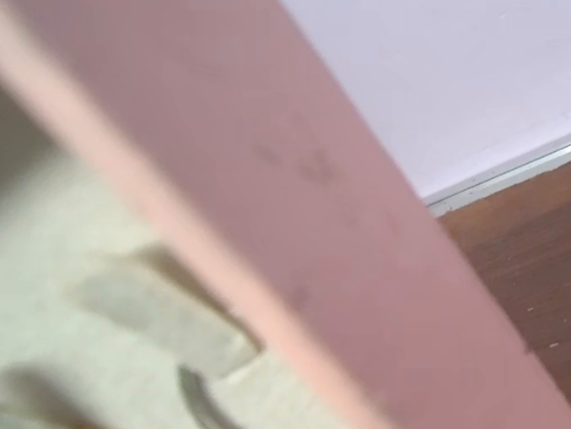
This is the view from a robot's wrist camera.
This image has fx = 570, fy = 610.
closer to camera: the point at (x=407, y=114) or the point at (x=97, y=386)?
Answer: The point at (x=97, y=386)
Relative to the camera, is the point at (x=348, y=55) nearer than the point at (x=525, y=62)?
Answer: No
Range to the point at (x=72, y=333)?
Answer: Approx. 3.0 inches
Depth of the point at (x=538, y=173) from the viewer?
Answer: Approx. 14.9 inches
